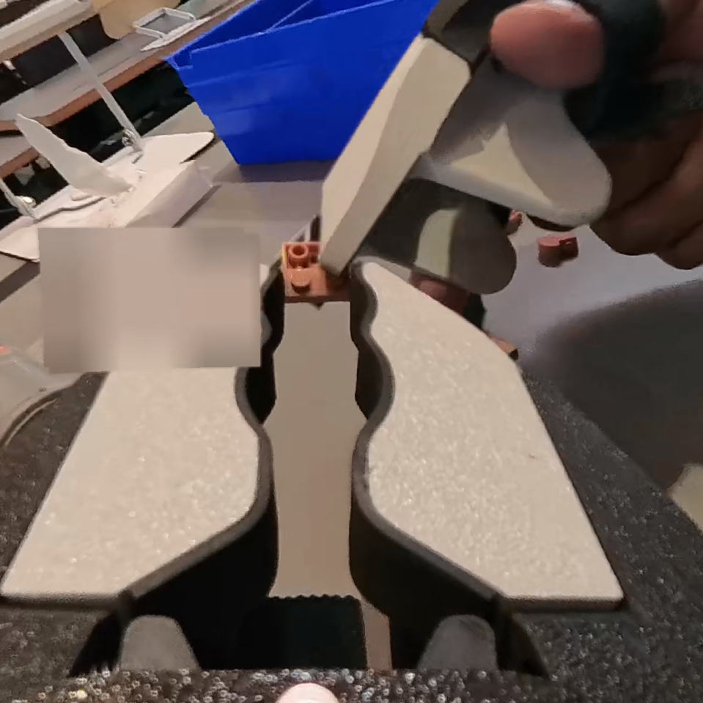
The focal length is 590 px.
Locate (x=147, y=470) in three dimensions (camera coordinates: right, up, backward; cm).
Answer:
(-2.7, -1.5, -7.6)

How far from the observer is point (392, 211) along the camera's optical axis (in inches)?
6.92

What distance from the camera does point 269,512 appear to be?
75 millimetres

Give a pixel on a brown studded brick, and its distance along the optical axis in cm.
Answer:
(308,278), 13.6 cm

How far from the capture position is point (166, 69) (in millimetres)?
1947

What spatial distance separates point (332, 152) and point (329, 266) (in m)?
0.332

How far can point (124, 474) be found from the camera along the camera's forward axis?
0.075 m

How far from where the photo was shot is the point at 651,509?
0.076 m

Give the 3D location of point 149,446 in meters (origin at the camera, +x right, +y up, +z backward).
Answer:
(-0.028, -0.013, -0.079)

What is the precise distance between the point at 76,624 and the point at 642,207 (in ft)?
0.593

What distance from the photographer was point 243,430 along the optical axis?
0.082 meters

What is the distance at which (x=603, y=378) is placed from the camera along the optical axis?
21.8 centimetres

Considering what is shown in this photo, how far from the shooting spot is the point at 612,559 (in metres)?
0.070
